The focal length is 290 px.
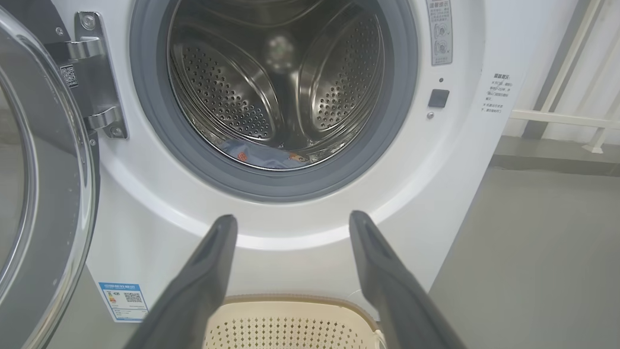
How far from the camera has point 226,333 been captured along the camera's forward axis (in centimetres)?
47.0

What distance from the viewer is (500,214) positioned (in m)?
0.994

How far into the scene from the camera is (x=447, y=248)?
47.6 cm

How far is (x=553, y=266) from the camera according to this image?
0.788m

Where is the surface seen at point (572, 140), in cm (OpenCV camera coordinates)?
(140.5, -18.0, 155.8)

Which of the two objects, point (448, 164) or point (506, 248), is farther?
point (506, 248)

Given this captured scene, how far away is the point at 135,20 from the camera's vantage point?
30.3 cm

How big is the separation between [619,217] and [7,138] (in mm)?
1615

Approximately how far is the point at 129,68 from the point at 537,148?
5.632 feet

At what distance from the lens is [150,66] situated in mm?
328

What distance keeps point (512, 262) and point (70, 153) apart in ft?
3.187

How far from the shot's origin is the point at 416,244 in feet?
1.524

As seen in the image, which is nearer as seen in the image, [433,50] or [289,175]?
[433,50]

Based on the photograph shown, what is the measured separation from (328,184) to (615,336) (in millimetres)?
756

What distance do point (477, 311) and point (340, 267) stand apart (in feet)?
1.291

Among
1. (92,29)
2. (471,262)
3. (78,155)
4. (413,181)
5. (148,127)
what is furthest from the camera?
(471,262)

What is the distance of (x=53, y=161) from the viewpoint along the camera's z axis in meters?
0.210

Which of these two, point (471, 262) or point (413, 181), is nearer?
point (413, 181)

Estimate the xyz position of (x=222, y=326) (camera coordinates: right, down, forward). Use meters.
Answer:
(-0.142, 0.249, 0.458)

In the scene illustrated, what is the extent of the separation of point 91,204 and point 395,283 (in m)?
0.238

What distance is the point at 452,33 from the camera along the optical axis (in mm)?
338

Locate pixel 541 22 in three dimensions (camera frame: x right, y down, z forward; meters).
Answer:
(0.253, -0.167, 0.322)

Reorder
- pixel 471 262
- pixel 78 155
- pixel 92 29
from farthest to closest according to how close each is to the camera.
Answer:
1. pixel 471 262
2. pixel 92 29
3. pixel 78 155
